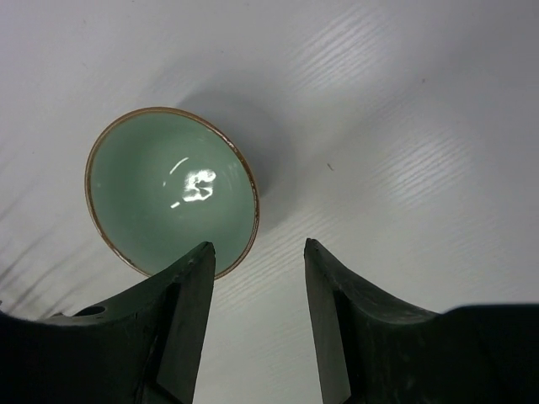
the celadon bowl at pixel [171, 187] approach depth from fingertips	10 cm.
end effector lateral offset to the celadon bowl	7 cm to the left.
